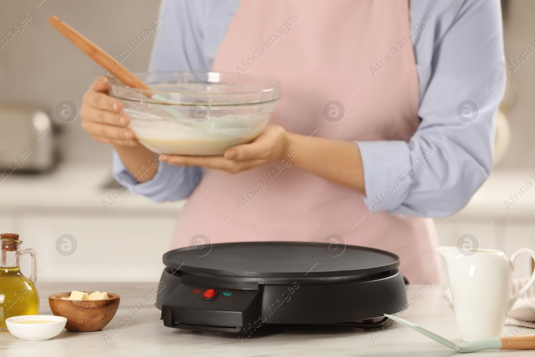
Input: What is the depth value of the electric crepe maker? Round it.
Output: The camera is 103 centimeters from the electric crepe maker.
Input: What is the depth value of the wooden bowl at 84,311? Round it.
Output: The camera is 104 centimeters from the wooden bowl at 84,311.
Input: What is the depth value of the black round cooking plate? Round it.
Output: The camera is 114 centimeters from the black round cooking plate.
Input: What is the depth value of the glass mixing bowl at 196,110? Round it.
Output: The camera is 120 centimeters from the glass mixing bowl at 196,110.
Input: What is the depth value of point 341,71? Round it.
Output: The camera is 147 centimeters from point 341,71.
Input: What is the depth value of point 316,183? Round it.
Output: The camera is 148 centimeters from point 316,183.
Input: Compare the depth of point 317,281 and point 370,189. Which is farther?
Output: It would be point 370,189.
Input: what is distance between the wooden bowl at 84,311 and the glass mixing bowl at 196,110
Round it.
Output: They're about 33 centimeters apart.
